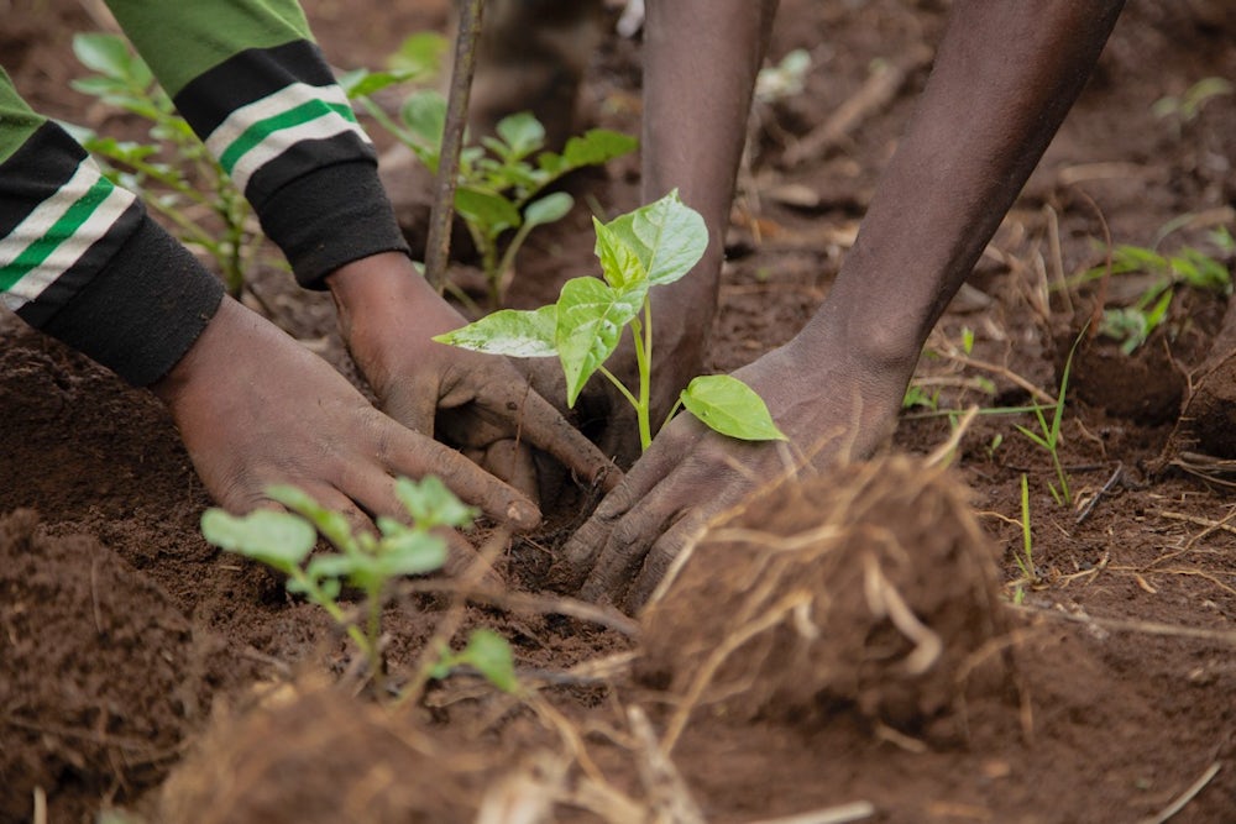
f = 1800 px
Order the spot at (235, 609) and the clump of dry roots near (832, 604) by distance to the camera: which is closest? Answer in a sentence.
Out of the spot at (235, 609) and the clump of dry roots near (832, 604), closest to the camera is the clump of dry roots near (832, 604).

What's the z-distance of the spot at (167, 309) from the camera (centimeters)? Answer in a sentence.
The spot at (167, 309) appears at a camera distance of 84.6 cm.

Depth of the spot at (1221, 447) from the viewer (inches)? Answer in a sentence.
Looking through the camera, the spot at (1221, 447) is about 36.4 in away.

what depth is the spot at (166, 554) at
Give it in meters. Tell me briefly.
The spot at (166, 554) is at a depth of 0.871 m.

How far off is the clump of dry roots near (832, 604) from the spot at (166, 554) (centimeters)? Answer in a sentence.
Between the spot at (166, 554) and the clump of dry roots near (832, 604), the distance is 37.1 cm.

